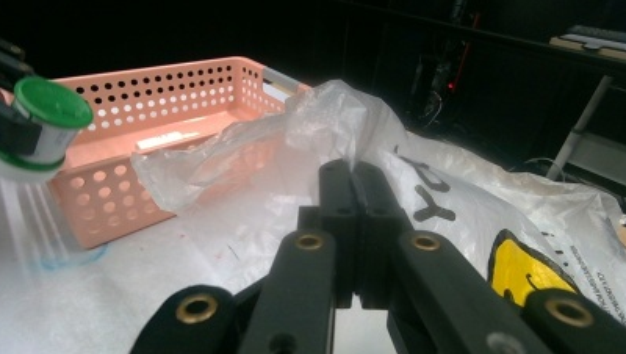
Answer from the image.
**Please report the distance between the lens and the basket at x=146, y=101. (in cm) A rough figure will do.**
roughly 46 centimeters

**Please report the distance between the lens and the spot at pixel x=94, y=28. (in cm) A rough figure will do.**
roughly 85 centimeters

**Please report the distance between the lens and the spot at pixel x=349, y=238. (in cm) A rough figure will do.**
roughly 8 centimeters

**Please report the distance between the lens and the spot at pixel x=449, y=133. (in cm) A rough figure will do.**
roughly 193 centimeters

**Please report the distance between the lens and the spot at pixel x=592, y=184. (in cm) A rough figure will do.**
roughly 136 centimeters

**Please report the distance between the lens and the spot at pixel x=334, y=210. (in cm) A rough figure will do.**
roughly 8 centimeters

